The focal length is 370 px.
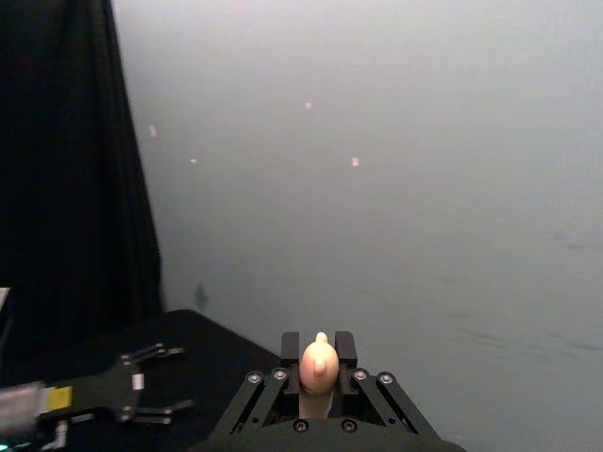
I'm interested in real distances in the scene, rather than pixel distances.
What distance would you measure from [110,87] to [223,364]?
0.748 m

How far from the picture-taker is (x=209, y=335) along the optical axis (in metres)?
0.796

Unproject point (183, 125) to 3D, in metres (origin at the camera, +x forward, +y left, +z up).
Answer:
(0.799, 0.254, 0.218)

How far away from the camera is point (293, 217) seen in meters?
0.606

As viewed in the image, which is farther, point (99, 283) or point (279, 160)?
point (99, 283)

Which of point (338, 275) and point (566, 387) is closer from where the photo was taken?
point (566, 387)

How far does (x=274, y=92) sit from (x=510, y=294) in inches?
17.01

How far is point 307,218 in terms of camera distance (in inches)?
22.94

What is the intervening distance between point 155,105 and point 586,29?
82.2cm

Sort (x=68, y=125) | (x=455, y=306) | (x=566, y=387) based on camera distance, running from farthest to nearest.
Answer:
(x=68, y=125) > (x=455, y=306) > (x=566, y=387)

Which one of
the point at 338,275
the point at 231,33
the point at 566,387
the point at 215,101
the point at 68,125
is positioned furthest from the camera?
the point at 68,125

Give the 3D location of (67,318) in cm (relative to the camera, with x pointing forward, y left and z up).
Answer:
(93.5, 59.5, -23.5)

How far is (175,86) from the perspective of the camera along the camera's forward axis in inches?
31.14

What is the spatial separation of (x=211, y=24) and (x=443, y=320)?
0.623 metres

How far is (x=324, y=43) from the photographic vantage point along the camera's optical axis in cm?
49.7

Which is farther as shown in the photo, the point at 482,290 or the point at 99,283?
the point at 99,283

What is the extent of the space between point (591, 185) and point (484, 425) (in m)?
0.296

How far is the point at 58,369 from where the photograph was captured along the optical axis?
2.429ft

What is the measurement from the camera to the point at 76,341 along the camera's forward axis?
0.953 m

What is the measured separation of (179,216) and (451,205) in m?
0.661

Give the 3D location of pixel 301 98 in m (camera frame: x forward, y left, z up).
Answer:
(0.544, 0.000, 0.187)

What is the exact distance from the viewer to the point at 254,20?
58.4 cm

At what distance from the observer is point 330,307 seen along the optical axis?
58.2cm
